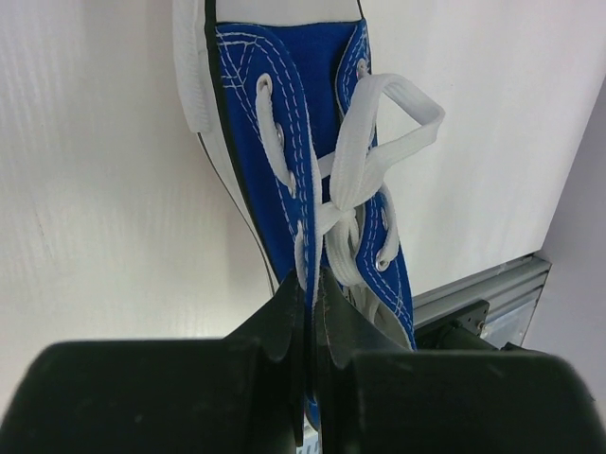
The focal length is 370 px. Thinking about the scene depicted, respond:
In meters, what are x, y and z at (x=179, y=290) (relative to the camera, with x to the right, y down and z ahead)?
(-0.081, 0.040, 0.233)

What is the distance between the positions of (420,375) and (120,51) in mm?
191

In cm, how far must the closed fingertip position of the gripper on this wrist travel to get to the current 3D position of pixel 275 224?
2.9

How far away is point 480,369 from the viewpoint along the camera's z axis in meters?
0.032

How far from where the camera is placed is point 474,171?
0.388m

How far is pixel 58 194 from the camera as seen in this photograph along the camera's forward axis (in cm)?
17.4

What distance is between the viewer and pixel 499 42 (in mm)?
331

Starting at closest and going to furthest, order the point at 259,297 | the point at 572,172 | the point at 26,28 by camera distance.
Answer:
the point at 26,28 < the point at 259,297 < the point at 572,172

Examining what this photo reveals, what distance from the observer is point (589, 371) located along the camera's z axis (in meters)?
0.609

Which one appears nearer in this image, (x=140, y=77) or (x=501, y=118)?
(x=140, y=77)

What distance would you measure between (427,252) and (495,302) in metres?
0.239

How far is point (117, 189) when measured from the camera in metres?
0.189

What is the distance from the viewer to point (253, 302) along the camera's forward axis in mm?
272

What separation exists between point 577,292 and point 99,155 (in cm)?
71.6

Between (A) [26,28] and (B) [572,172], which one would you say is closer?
(A) [26,28]

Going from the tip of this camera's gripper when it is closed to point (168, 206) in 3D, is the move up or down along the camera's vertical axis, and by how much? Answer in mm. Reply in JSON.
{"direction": "up", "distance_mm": 31}

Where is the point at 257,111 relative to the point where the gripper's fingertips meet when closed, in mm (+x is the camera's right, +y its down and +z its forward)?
(-21, -65, -5)

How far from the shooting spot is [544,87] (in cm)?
40.9

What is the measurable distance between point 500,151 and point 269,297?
30.3cm

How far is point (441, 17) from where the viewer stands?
0.278 meters

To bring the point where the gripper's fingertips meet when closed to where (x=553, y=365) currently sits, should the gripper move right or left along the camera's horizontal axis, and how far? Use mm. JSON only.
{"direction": "right", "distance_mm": 21}

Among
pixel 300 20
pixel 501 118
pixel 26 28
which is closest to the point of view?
pixel 26 28

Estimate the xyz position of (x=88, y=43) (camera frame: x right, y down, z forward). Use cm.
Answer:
(-9.6, -8.0, 16.0)

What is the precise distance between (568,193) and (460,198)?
32.4 centimetres

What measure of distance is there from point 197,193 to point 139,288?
6.6 centimetres

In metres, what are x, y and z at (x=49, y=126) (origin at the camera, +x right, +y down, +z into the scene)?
(-0.115, -0.045, 0.162)

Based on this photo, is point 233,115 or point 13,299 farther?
point 13,299
